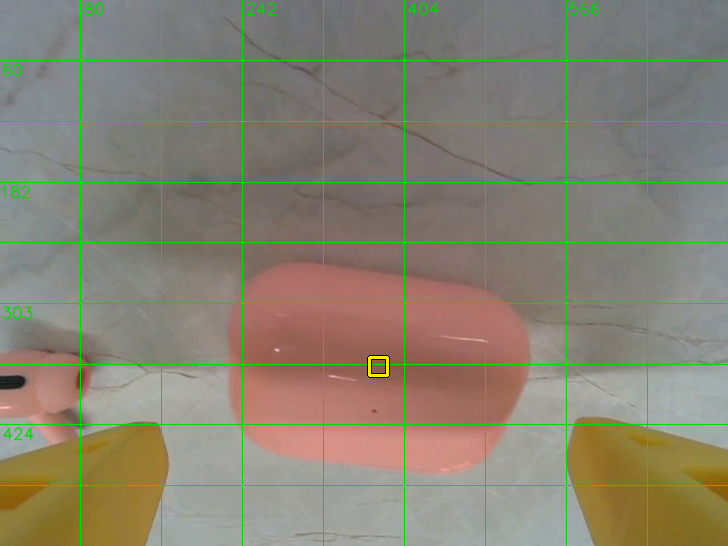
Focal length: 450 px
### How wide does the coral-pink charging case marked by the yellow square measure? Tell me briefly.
The coral-pink charging case marked by the yellow square is roughly 5.8cm across.

